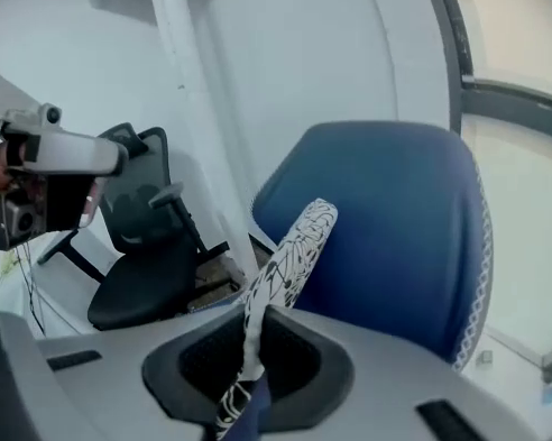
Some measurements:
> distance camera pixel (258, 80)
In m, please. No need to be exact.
0.53
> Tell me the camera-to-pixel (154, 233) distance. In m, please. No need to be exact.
0.77
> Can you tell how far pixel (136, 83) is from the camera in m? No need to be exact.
0.61
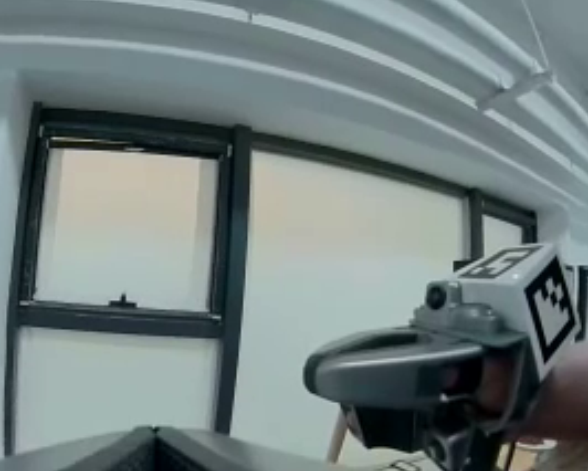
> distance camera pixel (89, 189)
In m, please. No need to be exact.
1.22
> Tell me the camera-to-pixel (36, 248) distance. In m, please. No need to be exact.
1.06
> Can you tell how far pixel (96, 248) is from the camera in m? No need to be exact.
1.21
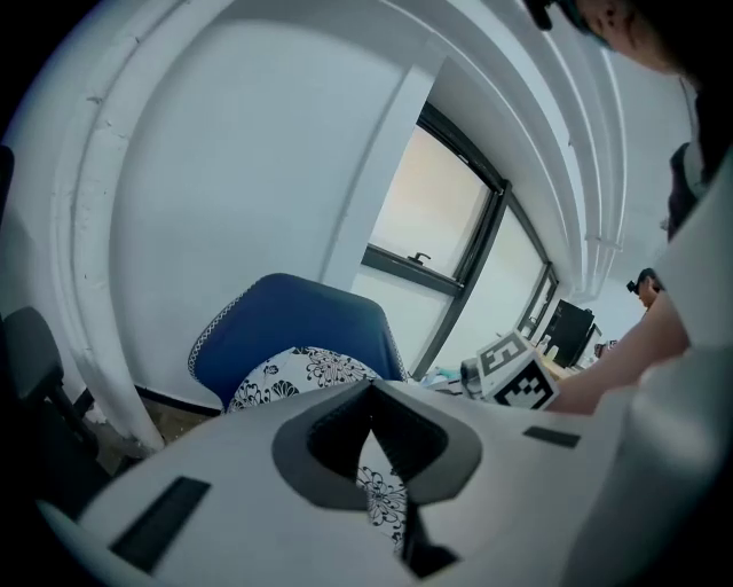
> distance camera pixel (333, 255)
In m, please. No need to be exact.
0.49
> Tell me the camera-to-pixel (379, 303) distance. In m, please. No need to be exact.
1.00
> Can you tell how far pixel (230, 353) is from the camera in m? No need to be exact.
0.28
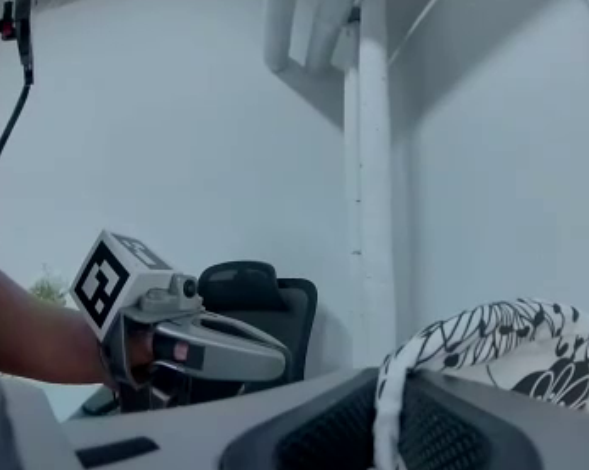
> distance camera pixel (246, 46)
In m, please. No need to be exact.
1.21
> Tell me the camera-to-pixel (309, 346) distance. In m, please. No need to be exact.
1.12
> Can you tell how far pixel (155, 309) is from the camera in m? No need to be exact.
0.22
